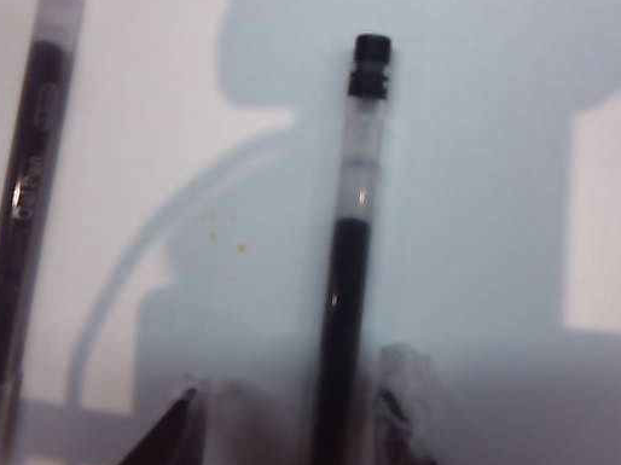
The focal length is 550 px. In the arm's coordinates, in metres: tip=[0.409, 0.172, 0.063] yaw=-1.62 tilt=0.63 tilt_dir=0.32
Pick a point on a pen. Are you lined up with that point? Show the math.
Pen: at (352, 260)
Spot straight below the gripper: (316, 372)
Offset right in the image ≈ 0.007 m
Offset up in the image ≈ 0.023 m
Image right, in the arm's axes = (cos(yaw), sin(yaw)) = (cos(-1.62), sin(-1.62)) = (-0.049, -0.999)
Image up, in the arm's axes = (-sin(yaw), cos(yaw)) = (0.999, -0.049)
Move = offset right · image right + offset up · image up = 0.007 · (-0.049, -0.999) + 0.023 · (0.999, -0.049) = (0.023, -0.008) m
Target = tip + move = (0.409, 0.172) + (0.023, -0.008) = (0.432, 0.164) m
Length of the move = √(0.023² + (-0.008)²) = 0.024 m
Lined up (within 0.02 m)? 0.024 ≥ 0.02, so no
